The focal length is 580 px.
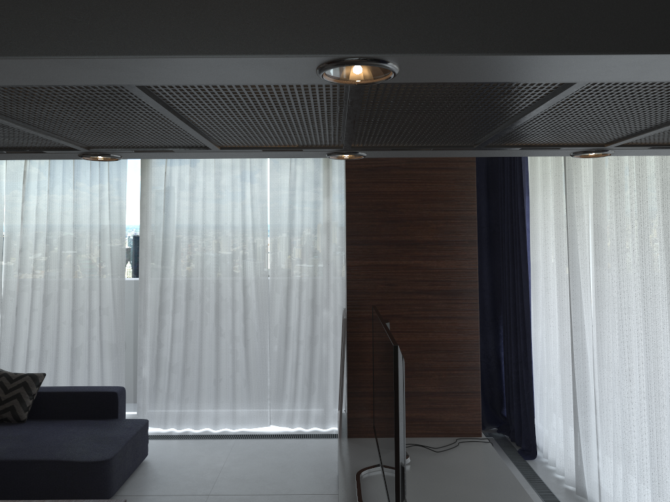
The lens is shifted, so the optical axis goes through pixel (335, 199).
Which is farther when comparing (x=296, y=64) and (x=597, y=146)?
(x=597, y=146)

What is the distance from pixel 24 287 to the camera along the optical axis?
17.0 ft

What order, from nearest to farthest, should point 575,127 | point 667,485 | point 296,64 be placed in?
1. point 296,64
2. point 575,127
3. point 667,485

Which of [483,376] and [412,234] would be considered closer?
[412,234]

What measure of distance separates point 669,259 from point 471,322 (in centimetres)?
117

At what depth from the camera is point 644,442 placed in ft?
9.69

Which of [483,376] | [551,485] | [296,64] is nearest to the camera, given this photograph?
[296,64]

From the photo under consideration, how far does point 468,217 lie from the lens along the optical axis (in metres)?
3.49

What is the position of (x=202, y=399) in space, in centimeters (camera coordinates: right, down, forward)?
(-116, 175, 507)

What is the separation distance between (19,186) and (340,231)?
295 centimetres

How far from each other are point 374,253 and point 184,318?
2387 millimetres

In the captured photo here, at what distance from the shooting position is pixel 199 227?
520cm

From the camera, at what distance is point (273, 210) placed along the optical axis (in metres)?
5.18

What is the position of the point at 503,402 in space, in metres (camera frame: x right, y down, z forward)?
(1.47, 1.78, 5.06)

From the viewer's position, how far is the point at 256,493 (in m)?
3.81

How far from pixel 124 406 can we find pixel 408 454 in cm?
261

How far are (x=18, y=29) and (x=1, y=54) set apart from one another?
0.06 ft

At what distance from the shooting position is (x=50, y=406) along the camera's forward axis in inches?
177

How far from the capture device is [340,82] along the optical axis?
15.4 inches

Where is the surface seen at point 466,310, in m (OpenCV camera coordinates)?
(0.78, 0.66, 3.46)

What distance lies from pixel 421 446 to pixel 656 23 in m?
3.22

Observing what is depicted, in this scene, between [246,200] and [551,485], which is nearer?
[551,485]

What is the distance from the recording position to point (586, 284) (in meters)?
3.63
